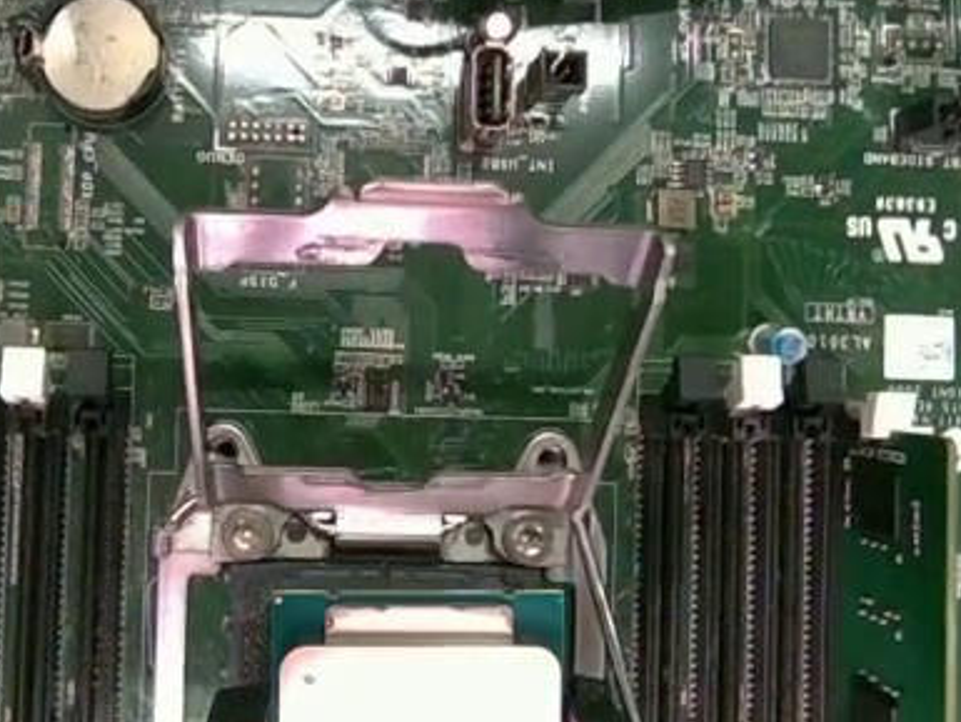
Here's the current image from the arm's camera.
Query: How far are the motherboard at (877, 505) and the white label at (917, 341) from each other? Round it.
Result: 4 cm
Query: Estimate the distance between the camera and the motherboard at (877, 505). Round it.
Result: 16 cm
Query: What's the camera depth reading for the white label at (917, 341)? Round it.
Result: 18 cm
